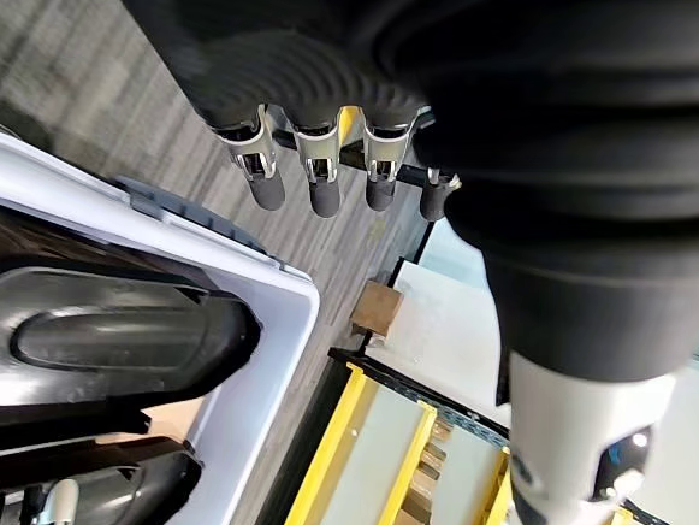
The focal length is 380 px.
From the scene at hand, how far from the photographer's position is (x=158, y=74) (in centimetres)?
65.6

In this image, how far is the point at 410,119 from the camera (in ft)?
0.400

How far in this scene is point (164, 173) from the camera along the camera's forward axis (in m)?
0.710

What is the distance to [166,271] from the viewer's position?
0.968ft

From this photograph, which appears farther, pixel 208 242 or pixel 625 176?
pixel 208 242

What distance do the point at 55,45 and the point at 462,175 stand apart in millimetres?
701

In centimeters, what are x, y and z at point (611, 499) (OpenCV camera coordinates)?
(4.4, 4.0, 6.1)

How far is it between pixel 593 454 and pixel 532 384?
0.047 ft

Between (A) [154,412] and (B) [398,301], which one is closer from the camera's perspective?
(A) [154,412]

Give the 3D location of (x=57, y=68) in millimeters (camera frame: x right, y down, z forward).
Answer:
(-413, -274, 548)

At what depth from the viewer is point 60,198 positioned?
17.7 centimetres

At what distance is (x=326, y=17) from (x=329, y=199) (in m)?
0.114

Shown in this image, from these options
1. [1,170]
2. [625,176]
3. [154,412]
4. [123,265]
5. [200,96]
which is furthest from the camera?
[154,412]

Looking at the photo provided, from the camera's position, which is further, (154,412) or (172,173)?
(172,173)

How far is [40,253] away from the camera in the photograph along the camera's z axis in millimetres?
226

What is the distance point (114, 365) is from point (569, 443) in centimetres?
32.8

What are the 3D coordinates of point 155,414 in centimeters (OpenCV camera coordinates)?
(-19.0, 15.0, 35.8)

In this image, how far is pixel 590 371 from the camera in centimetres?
5.6

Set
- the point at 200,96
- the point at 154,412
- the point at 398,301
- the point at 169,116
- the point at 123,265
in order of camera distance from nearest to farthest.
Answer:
the point at 200,96, the point at 123,265, the point at 154,412, the point at 169,116, the point at 398,301

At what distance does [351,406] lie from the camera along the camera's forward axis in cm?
131.5

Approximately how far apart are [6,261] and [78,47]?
50.3 centimetres

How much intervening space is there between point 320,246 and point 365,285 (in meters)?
0.408

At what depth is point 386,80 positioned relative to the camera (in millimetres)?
77
